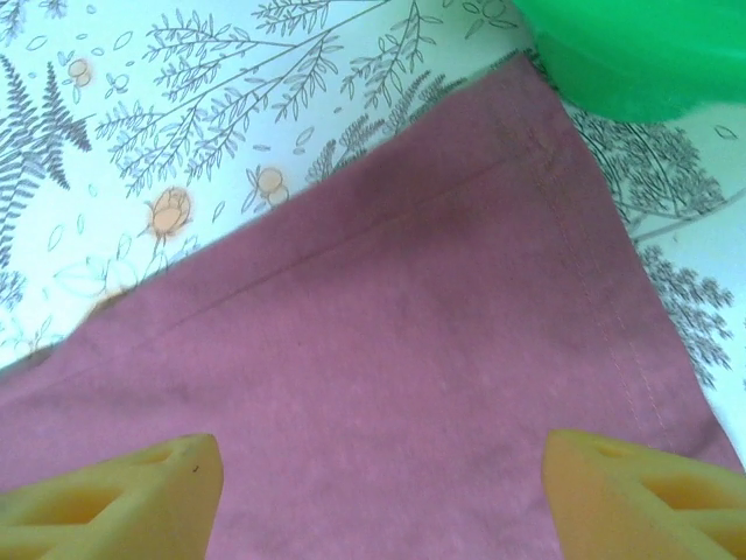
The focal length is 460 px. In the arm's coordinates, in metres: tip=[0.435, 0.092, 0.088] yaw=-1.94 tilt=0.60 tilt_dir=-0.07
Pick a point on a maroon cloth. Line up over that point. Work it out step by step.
Maroon cloth: pixel (381, 347)
Spot straight below the gripper: (420, 405)
Gap right in the picture ≈ -0.013 m
Gap up in the picture ≈ 0.021 m
Picture right, in the arm's axes = (cos(yaw), sin(yaw)) = (cos(-1.94), sin(-1.94)) = (-0.361, -0.933)
Picture up, in the arm's axes = (-sin(yaw), cos(yaw)) = (0.933, -0.361)
Move = gap right * picture right + gap up * picture up = -0.013 * (-0.361, -0.933) + 0.021 * (0.933, -0.361) = (0.024, 0.005) m
New position = tip + move = (0.435, 0.092) + (0.024, 0.005) = (0.459, 0.097) m
Distance to move = sqrt(0.024^2 + 0.005^2) = 0.025 m
Lined up before moving (within 0.02 m)? 0.025 >= 0.02, so no
